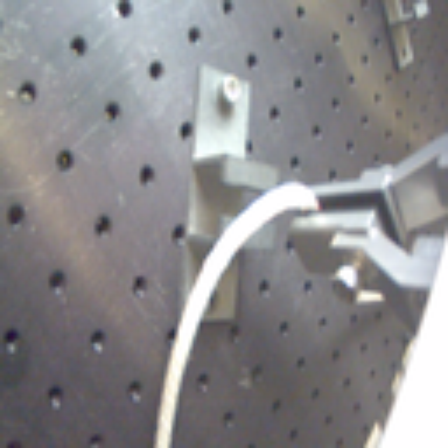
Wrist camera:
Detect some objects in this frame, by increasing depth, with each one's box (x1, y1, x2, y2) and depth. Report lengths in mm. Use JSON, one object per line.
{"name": "gray plastic bracket", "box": [182, 66, 280, 322], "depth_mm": 135}
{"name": "metal bolt", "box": [220, 74, 242, 105], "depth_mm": 161}
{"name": "gray plastic bracket", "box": [382, 0, 430, 70], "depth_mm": 248}

